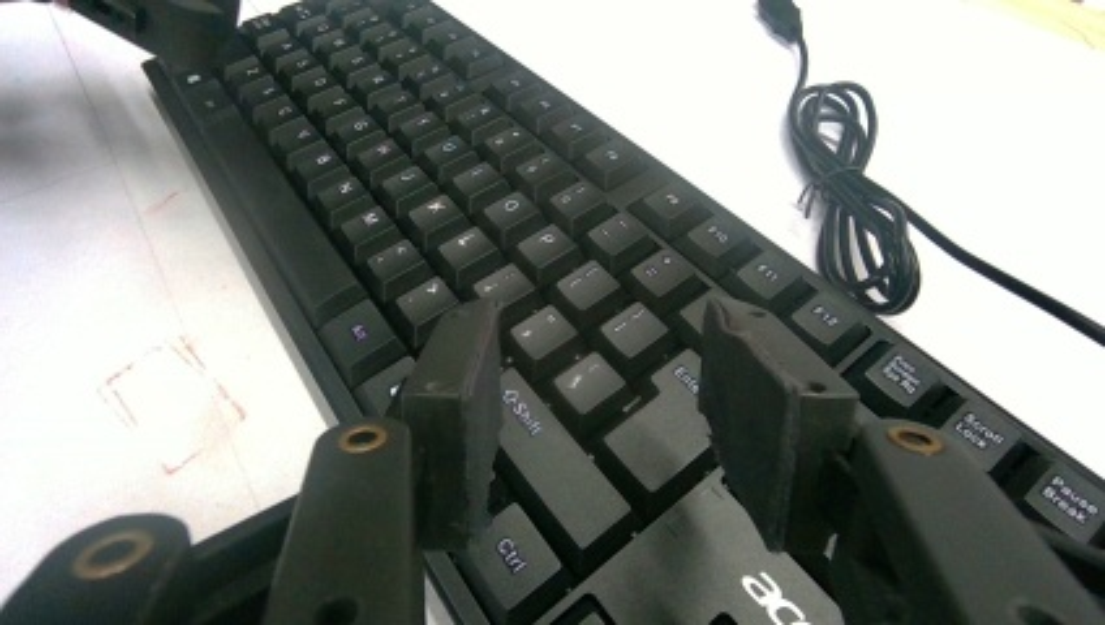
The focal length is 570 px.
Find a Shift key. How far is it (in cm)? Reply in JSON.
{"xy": [574, 501], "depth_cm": 12.3}
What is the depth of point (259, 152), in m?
0.203
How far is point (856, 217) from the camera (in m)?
0.185
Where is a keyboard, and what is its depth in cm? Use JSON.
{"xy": [428, 188], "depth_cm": 18.4}
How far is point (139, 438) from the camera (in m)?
0.156
